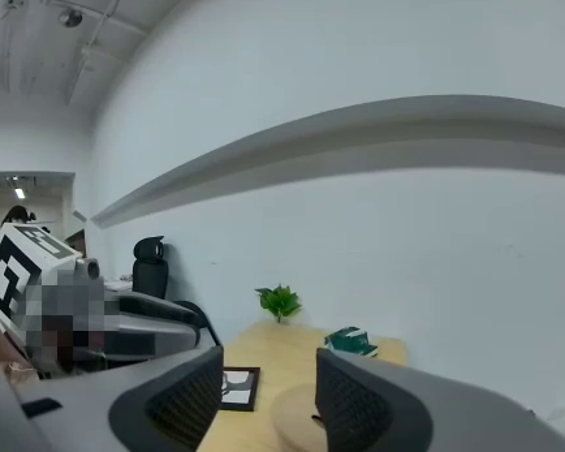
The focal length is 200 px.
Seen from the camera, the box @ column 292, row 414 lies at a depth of 27.5 centimetres.
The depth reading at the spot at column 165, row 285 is 96.9 centimetres.
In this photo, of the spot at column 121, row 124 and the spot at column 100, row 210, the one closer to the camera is the spot at column 121, row 124.
